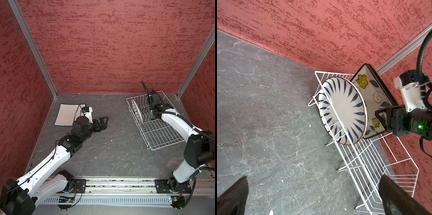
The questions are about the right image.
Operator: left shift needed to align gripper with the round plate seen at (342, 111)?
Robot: no
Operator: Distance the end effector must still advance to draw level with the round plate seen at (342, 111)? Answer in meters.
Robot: I'd say 0.294 meters.
